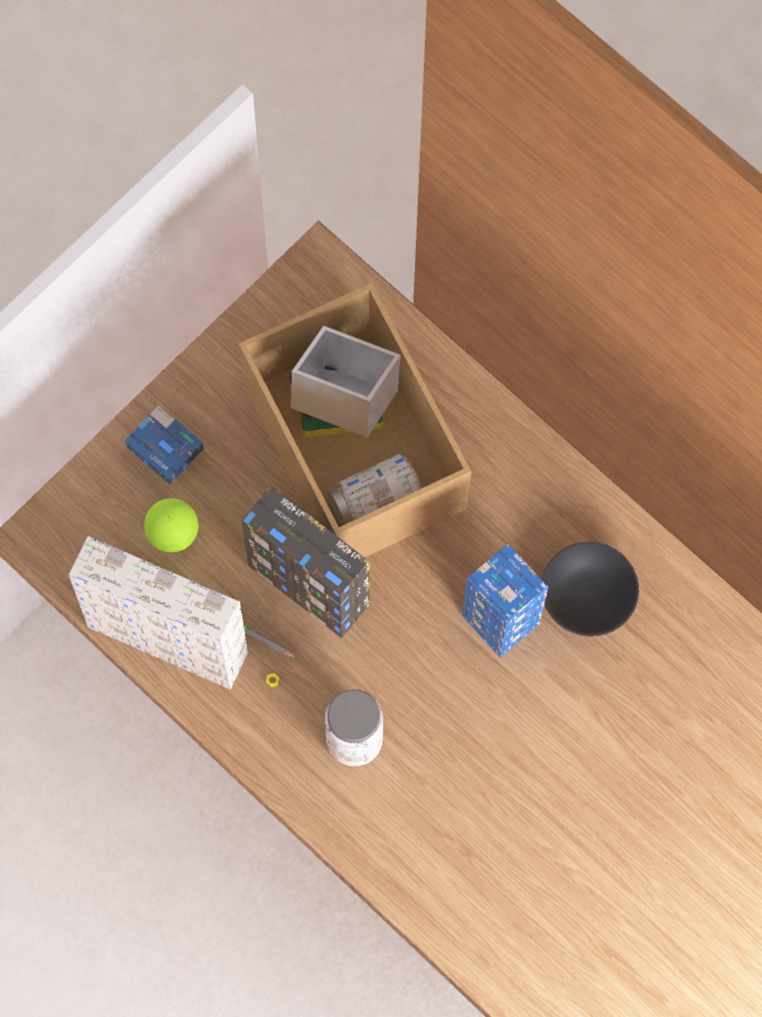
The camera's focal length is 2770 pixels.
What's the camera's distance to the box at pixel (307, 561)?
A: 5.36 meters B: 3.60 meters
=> B
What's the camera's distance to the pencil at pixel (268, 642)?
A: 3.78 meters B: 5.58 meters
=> A
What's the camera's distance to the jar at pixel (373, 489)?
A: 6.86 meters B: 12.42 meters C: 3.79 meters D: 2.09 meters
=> C
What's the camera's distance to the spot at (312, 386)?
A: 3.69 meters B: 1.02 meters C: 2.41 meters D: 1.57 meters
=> A
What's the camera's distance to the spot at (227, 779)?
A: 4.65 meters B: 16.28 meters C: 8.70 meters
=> A
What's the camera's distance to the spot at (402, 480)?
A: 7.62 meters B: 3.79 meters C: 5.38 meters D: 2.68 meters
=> B
